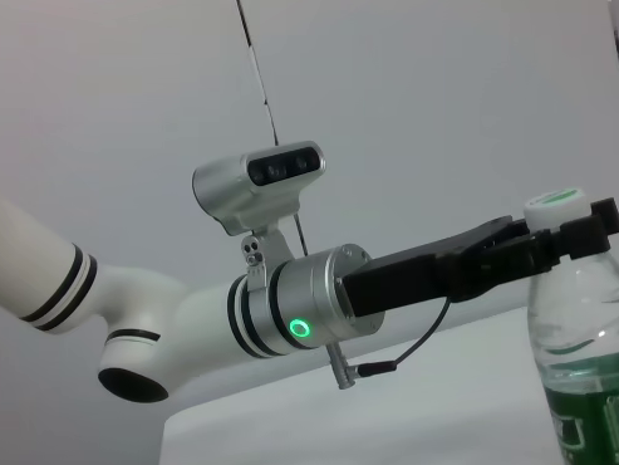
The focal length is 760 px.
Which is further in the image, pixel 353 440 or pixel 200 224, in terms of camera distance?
pixel 200 224

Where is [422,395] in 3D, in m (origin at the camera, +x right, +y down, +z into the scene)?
(0.105, 0.152, 0.700)

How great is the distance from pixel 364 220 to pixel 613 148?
31.0 centimetres

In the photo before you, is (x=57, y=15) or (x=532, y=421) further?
(x=57, y=15)

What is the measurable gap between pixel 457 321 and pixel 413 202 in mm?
151

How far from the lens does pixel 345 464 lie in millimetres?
598

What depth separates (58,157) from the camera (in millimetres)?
827

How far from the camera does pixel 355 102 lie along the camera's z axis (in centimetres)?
85.5

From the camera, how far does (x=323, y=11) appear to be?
0.84 m

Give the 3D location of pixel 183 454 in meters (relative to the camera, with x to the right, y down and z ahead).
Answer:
(-0.116, 0.206, 0.711)

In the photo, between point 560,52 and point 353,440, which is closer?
point 353,440

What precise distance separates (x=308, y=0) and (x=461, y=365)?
0.42 meters

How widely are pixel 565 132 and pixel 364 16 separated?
0.27 meters

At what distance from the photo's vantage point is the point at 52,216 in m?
0.83

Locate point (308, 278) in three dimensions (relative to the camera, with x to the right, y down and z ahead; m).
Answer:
(-0.001, 0.029, 0.480)

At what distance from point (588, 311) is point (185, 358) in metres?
0.28

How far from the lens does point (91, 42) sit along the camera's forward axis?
81.7cm

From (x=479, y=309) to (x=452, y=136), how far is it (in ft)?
0.68

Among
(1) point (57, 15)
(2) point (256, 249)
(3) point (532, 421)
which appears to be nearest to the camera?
(2) point (256, 249)

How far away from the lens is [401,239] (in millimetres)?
879

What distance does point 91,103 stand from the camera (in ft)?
2.71

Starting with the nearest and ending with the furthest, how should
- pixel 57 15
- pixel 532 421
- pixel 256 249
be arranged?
pixel 256 249 → pixel 532 421 → pixel 57 15

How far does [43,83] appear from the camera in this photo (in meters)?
0.82
